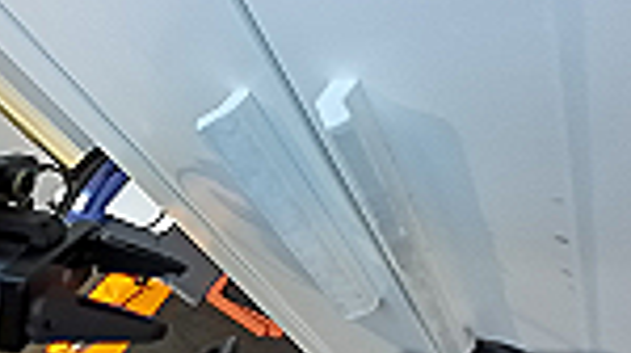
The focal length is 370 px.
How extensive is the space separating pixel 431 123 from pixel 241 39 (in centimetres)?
9.3

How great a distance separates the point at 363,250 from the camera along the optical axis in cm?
24.7

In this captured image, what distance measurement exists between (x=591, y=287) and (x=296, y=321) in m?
0.493

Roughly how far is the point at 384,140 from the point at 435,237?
66mm

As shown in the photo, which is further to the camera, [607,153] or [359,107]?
[359,107]

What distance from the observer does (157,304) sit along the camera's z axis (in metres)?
1.663

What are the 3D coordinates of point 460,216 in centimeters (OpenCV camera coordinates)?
(6.7, 1.8, 17.3)

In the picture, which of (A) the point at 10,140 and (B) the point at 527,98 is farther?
(A) the point at 10,140

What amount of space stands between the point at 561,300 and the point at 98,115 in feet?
1.337

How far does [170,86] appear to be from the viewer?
239 mm

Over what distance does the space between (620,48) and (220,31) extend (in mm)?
148

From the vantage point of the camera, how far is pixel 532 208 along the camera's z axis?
0.482 ft

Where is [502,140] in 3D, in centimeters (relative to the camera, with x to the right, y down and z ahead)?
(6.6, -1.3, 13.4)

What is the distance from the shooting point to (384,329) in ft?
1.176

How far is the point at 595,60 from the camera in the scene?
100mm

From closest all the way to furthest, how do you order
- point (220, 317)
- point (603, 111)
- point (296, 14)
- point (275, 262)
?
point (603, 111)
point (296, 14)
point (275, 262)
point (220, 317)

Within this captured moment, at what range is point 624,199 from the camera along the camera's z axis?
0.123 m

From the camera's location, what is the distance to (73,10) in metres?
0.241

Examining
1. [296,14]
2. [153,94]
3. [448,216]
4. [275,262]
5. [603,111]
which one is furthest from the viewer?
[275,262]

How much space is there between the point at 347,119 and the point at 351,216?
0.329 feet

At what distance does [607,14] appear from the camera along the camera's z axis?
0.091 meters

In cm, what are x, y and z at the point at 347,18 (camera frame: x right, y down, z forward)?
(1.1, -5.6, 13.2)

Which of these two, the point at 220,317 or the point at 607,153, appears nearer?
the point at 607,153
